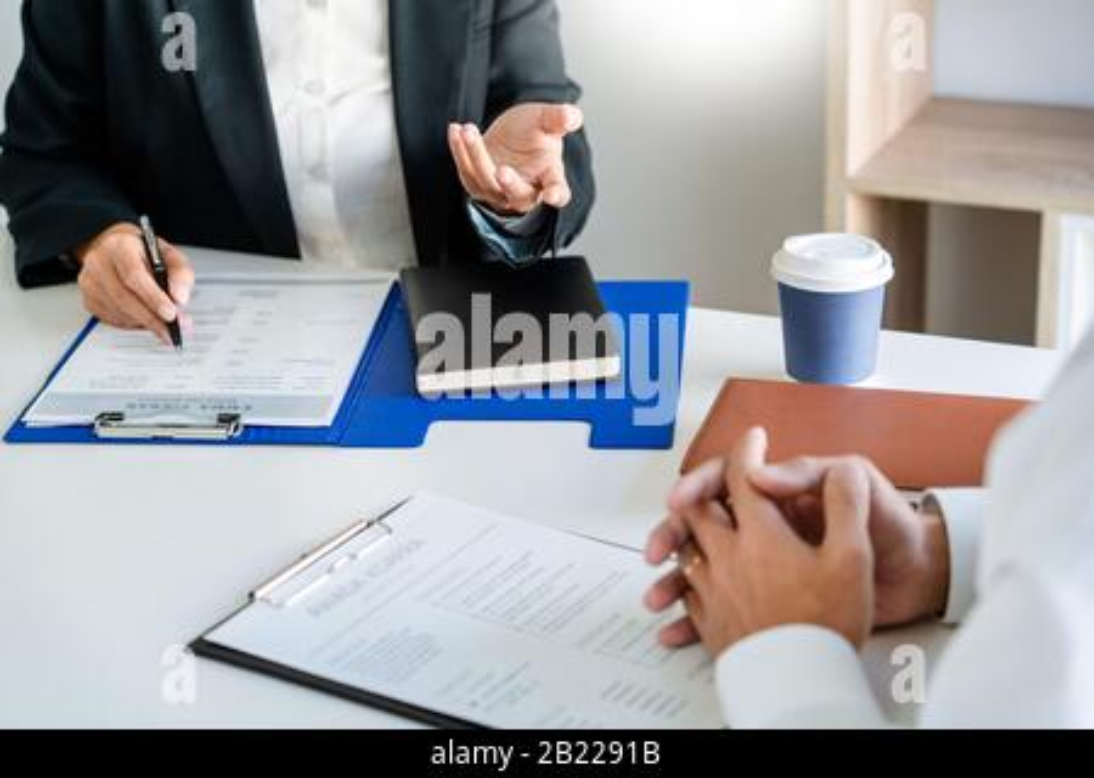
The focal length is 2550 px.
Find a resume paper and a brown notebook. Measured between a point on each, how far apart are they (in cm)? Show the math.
Resume paper: pixel (482, 623), depth ~ 137.6 cm
Brown notebook: pixel (861, 429), depth ~ 153.1 cm
Offset in the image plane ~ 24.6 cm
Depth offset = 153.1 - 137.6 = 15.5 cm
Straight-line distance = sqrt(offset in the image plane**2 + depth offset**2) = sqrt(24.6**2 + 15.5**2) = 29.1 cm
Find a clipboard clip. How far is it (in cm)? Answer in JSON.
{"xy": [324, 555], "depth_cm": 144.4}
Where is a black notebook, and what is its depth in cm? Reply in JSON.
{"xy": [509, 327], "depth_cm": 166.3}
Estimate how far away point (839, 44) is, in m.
2.187
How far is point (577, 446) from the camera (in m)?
1.574
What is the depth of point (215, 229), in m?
1.969
